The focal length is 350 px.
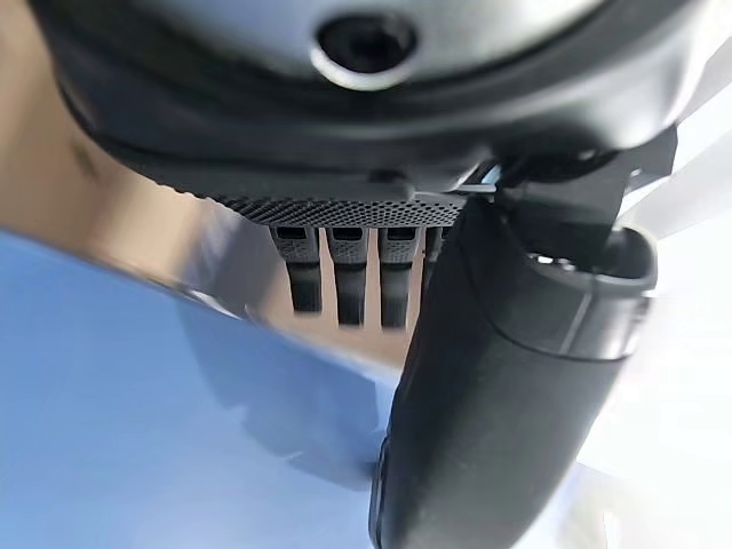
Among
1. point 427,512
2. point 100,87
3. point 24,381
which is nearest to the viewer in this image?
point 100,87

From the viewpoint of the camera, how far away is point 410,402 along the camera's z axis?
7.5 cm

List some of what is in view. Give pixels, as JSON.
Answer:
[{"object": "blue cover", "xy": [137, 389]}]

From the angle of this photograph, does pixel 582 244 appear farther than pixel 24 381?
No

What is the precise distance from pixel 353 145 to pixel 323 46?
1.2 centimetres

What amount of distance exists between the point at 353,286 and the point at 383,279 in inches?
0.62

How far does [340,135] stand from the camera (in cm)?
4.7

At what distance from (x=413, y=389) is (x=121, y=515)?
128mm

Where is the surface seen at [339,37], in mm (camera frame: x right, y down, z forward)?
(-5, -28, 39)

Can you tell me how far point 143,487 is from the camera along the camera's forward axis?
126 mm

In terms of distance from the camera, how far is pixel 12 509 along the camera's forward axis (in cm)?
11.6

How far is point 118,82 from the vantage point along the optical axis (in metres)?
0.044

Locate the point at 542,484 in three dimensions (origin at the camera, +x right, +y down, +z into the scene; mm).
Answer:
(31, 38, 67)

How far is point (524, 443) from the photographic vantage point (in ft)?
0.208

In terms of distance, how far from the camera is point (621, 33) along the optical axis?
3.7 centimetres

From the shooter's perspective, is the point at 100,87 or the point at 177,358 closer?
the point at 100,87

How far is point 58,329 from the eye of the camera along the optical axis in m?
0.123

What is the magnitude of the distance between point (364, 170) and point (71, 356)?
0.445ft
